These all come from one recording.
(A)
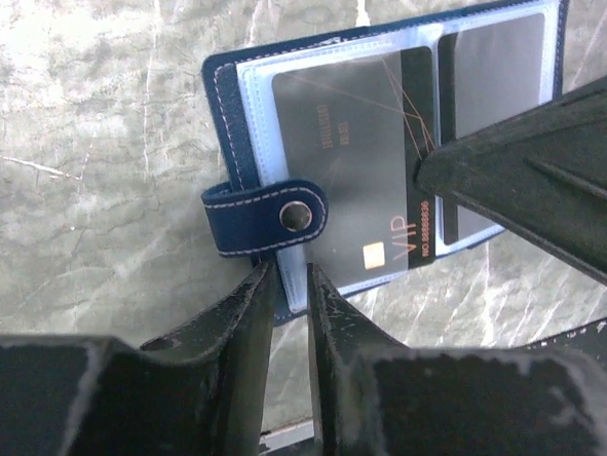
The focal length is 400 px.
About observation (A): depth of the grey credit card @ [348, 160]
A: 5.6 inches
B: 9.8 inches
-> A: 5.6 inches
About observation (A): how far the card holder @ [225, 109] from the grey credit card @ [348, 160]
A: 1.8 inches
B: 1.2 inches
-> A: 1.8 inches
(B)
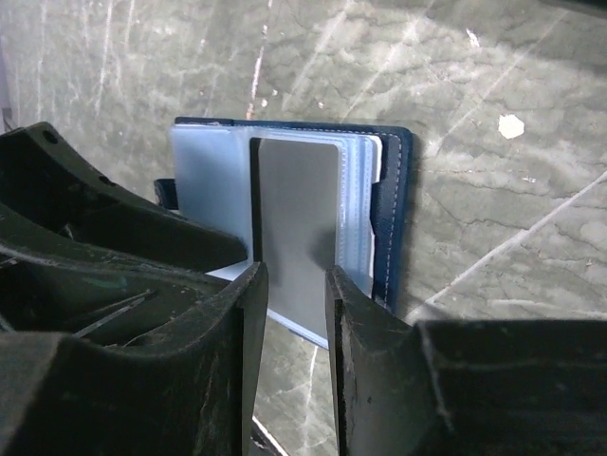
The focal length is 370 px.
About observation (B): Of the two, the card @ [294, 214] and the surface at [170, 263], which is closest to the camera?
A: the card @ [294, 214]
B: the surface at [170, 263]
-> A: the card @ [294, 214]
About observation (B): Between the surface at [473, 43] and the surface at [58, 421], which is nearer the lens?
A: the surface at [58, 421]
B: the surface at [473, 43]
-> A: the surface at [58, 421]
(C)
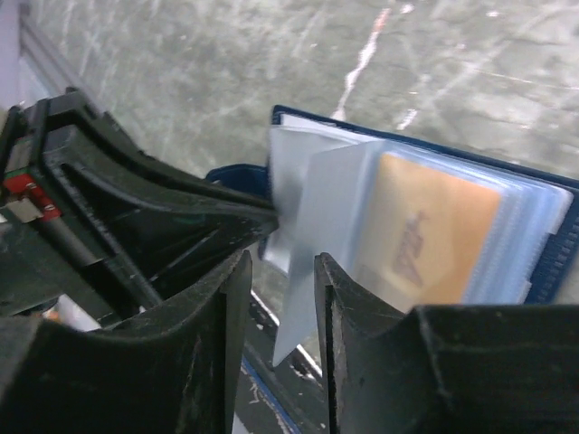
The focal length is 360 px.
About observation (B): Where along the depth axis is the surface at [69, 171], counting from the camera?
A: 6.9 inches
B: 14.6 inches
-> A: 6.9 inches
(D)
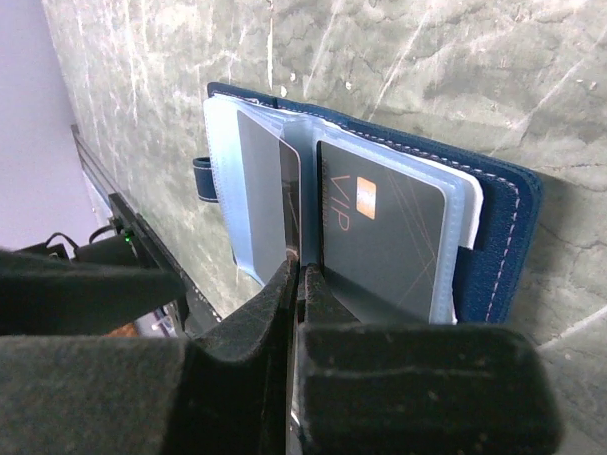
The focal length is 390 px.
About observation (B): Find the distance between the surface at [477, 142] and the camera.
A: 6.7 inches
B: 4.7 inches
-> B: 4.7 inches
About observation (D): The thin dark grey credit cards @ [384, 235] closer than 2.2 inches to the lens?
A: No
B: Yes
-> A: No
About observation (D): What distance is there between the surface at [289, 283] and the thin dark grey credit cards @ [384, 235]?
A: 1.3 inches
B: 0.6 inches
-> A: 1.3 inches
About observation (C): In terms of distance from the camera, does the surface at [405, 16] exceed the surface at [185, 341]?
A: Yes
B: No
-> A: Yes
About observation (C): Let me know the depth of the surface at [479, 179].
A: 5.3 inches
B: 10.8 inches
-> A: 5.3 inches
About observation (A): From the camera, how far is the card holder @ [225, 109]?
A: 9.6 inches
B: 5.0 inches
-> B: 5.0 inches
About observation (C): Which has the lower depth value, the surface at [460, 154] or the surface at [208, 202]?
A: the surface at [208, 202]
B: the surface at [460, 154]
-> B: the surface at [460, 154]
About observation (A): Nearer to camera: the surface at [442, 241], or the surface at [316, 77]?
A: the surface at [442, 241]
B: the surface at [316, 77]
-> B: the surface at [316, 77]
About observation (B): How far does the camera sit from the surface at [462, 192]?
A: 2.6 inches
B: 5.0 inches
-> B: 5.0 inches
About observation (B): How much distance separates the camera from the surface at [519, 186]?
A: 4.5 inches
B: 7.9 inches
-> A: 4.5 inches
